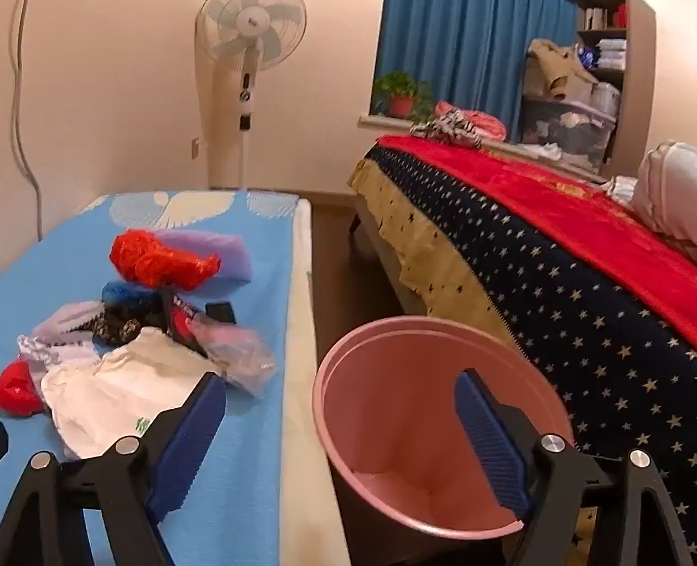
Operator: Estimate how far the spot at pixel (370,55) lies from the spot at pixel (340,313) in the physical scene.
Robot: ~128.3 cm
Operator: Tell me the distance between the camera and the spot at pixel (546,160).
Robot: ~178.2 cm
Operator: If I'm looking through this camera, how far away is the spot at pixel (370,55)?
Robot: ~140.6 cm
